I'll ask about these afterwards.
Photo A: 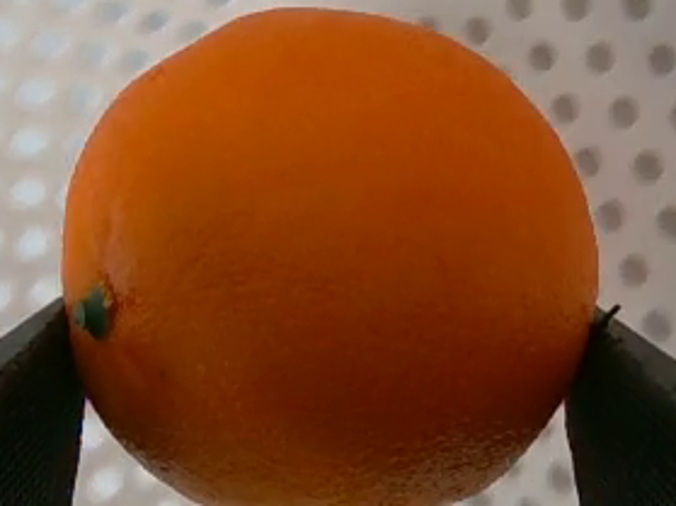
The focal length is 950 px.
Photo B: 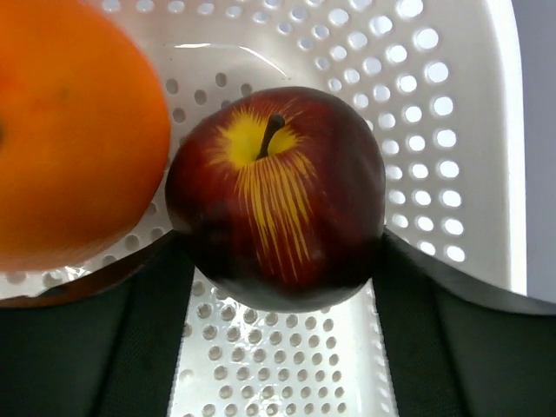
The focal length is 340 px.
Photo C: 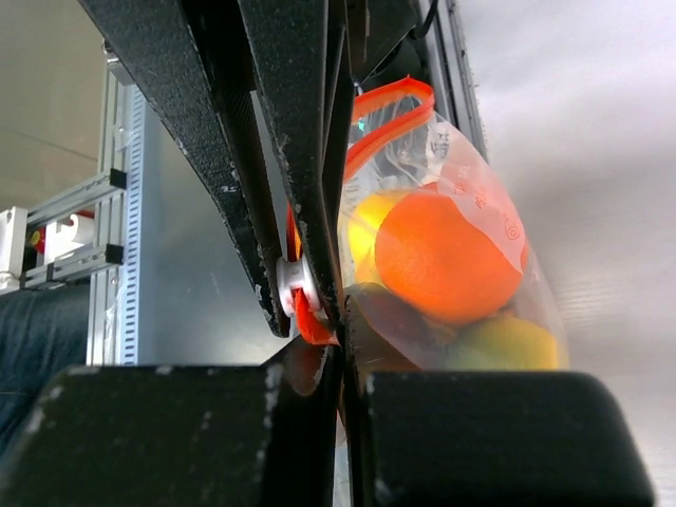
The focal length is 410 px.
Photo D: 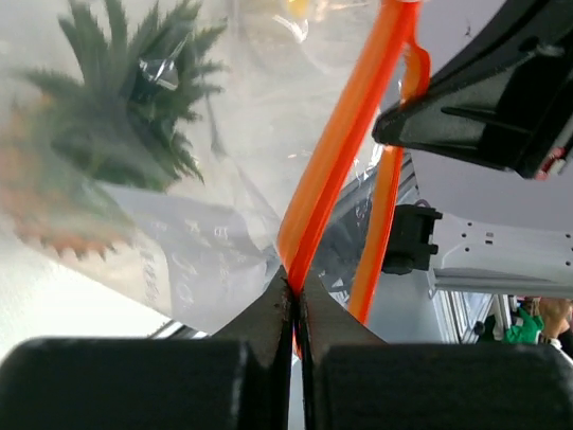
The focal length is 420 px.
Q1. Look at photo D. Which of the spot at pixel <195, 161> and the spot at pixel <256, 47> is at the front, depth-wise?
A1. the spot at pixel <195, 161>

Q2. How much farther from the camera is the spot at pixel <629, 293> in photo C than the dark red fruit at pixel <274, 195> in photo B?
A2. 217 millimeters

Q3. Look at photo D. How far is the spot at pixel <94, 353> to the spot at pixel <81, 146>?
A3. 334 millimeters

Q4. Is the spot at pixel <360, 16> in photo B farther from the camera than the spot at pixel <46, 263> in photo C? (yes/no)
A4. no

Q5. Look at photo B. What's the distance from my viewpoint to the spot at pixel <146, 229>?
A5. 147 millimeters

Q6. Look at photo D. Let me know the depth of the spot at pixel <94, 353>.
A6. 34 millimeters

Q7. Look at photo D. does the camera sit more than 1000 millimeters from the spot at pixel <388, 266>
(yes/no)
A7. no

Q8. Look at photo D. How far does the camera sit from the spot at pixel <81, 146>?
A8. 327 millimeters

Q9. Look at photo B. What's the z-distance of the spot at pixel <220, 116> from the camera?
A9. 109 millimeters

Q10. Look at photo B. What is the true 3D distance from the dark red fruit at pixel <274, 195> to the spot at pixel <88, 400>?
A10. 59 millimeters

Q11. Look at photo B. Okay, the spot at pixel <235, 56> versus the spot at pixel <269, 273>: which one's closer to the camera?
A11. the spot at pixel <269, 273>

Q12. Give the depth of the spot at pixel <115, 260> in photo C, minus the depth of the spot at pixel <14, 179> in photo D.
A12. 234 millimeters

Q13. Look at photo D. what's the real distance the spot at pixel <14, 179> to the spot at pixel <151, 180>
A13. 109 millimeters

